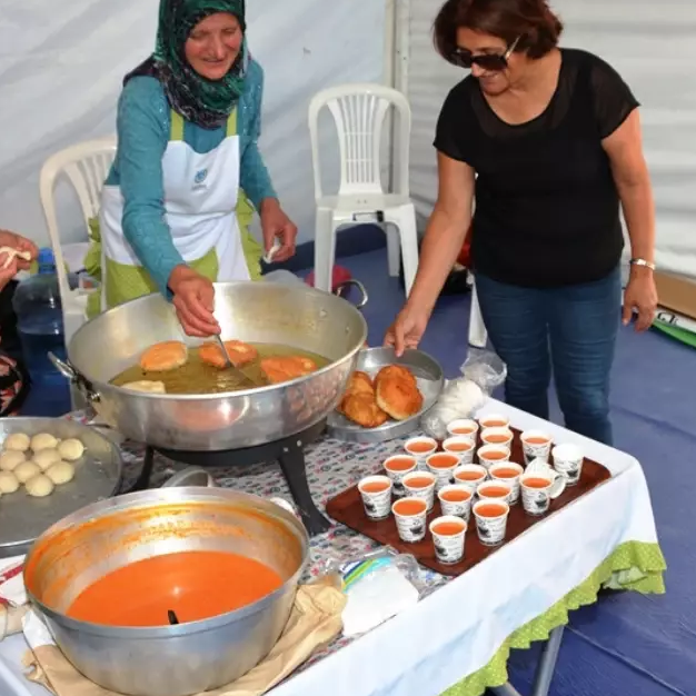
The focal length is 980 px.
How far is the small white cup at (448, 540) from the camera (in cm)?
169.1
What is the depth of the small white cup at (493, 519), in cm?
175.1
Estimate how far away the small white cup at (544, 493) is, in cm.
185.5
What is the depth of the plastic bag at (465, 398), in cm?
220.3
